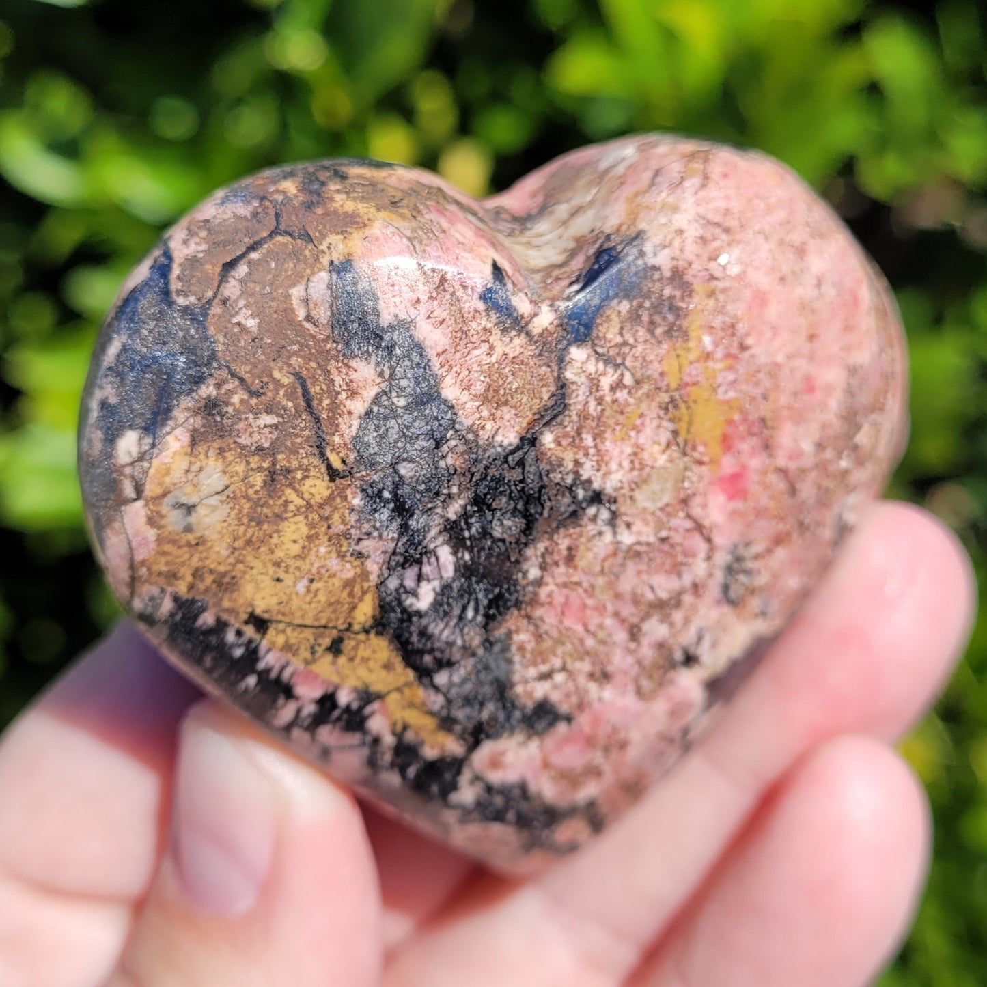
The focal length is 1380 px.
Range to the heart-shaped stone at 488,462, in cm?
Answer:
12.2 centimeters
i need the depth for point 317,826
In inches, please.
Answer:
4.8 inches
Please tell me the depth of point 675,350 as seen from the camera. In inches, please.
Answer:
4.8 inches
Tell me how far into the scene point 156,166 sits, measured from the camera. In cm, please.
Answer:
15.0 centimeters
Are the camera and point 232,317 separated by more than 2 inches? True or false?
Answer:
True
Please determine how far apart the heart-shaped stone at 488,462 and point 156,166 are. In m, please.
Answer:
0.056 meters
